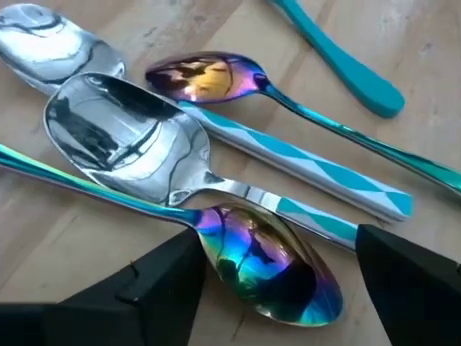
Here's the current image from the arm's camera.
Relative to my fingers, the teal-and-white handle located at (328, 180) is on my right.
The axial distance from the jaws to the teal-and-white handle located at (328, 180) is 1.0 cm.
